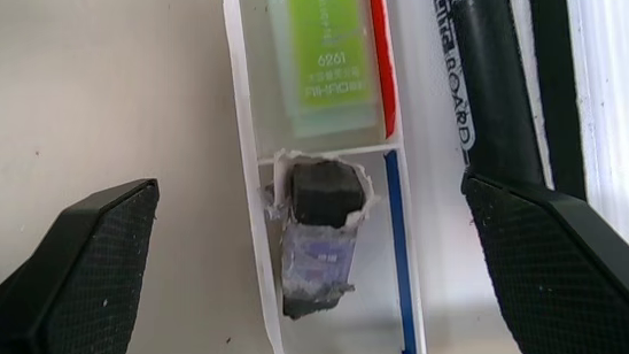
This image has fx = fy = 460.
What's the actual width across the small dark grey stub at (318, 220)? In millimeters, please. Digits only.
17
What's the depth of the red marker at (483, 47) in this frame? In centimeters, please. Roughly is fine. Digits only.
11
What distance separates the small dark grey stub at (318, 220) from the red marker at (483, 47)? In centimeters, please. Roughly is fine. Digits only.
6
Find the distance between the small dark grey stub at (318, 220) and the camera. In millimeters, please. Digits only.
102
